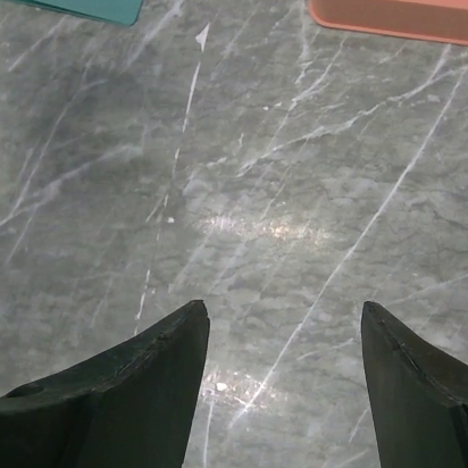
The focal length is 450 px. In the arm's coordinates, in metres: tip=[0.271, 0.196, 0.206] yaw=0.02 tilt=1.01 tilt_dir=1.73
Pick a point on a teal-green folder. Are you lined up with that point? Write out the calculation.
Teal-green folder: pixel (116, 5)
Where the gripper would land if lowered vertically: (350, 311)
Offset right in the image ~ -0.208 m
Offset up in the image ~ 0.278 m
Image right, in the arm's axes = (cos(yaw), sin(yaw)) = (cos(0.02), sin(0.02)) = (1.000, 0.020)
Image up, in the arm's axes = (-sin(yaw), cos(yaw)) = (-0.020, 1.000)
Move = offset right * image right + offset up * image up = -0.208 * (1.000, 0.020) + 0.278 * (-0.020, 1.000) = (-0.214, 0.274) m
Goal = tip + move = (0.271, 0.196) + (-0.214, 0.274) = (0.057, 0.470) m
Distance to move = sqrt((-0.214)**2 + 0.274**2) = 0.348 m
Lined up (within 0.02 m)? 0.348 >= 0.02, so no
